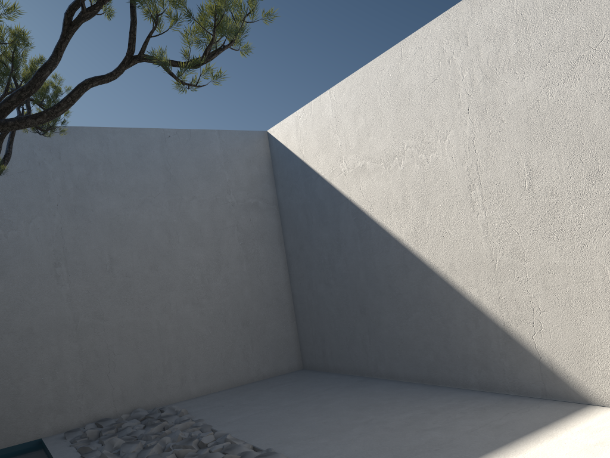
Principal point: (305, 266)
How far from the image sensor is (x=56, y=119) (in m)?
2.74

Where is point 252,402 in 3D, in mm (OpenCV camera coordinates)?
(-464, 1201, 4694)

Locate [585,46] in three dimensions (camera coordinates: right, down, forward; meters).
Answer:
(1.59, -1.25, 2.99)

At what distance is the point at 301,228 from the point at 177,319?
1.61m

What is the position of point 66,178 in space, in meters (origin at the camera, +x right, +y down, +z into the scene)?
(-2.20, -0.82, 4.86)

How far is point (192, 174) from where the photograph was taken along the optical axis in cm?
552

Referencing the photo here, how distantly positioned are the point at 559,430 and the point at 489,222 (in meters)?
1.45

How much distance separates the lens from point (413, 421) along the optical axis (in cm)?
342

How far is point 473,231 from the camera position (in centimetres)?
379

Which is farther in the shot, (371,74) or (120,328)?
(120,328)

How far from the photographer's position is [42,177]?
4753 mm

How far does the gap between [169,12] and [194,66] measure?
0.58 ft

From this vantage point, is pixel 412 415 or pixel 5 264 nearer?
pixel 412 415

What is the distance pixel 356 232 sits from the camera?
491cm

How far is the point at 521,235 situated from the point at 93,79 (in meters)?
2.87

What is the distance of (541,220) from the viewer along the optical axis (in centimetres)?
334

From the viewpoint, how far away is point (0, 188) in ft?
15.0

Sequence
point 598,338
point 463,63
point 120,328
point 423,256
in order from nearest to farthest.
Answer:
point 598,338, point 463,63, point 423,256, point 120,328

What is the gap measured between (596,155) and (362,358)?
9.11 ft

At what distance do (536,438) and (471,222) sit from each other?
1.58 meters

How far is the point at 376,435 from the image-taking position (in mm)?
3244

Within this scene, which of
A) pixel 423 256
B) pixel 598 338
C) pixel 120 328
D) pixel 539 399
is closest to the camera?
pixel 598 338

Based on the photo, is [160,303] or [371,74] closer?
[371,74]
